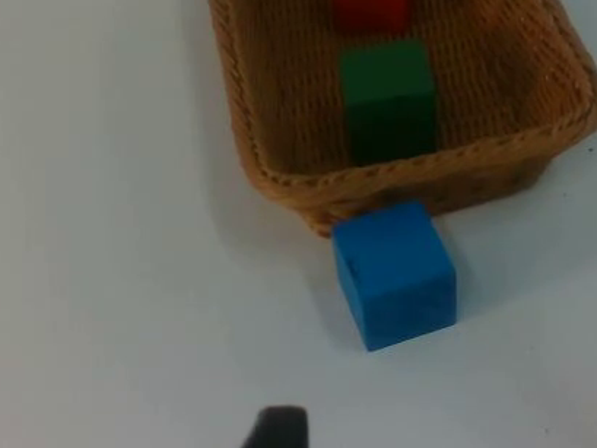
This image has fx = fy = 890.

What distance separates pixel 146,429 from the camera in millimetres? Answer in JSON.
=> {"value_mm": 447}
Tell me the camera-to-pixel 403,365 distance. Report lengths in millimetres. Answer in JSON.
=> {"value_mm": 450}
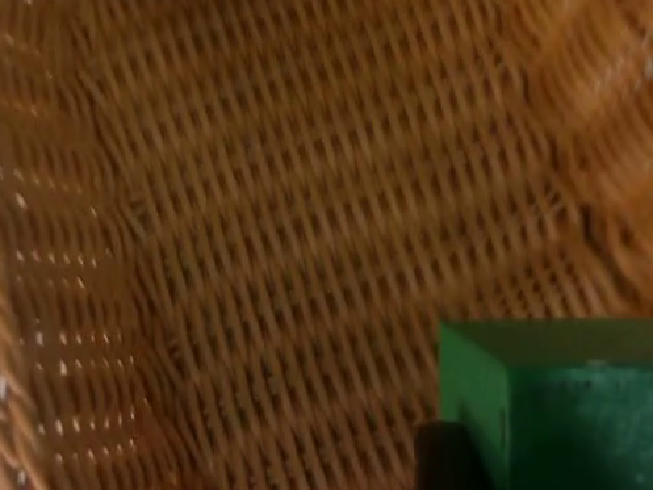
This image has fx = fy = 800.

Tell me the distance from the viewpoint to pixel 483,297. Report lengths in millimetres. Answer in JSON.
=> {"value_mm": 234}
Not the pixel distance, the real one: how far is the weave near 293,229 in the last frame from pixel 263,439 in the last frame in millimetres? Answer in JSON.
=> {"value_mm": 64}
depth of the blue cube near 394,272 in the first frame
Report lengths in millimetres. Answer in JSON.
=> {"value_mm": 428}
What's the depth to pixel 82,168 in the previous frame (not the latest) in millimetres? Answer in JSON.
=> {"value_mm": 569}
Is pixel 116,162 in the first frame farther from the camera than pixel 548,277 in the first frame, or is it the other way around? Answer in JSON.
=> {"value": "pixel 116,162 in the first frame"}
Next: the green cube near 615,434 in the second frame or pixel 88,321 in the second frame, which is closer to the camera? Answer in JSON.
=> {"value": "green cube near 615,434 in the second frame"}
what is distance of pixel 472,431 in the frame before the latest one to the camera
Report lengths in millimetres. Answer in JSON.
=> {"value_mm": 423}
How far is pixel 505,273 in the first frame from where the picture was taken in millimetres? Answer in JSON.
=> {"value_mm": 477}
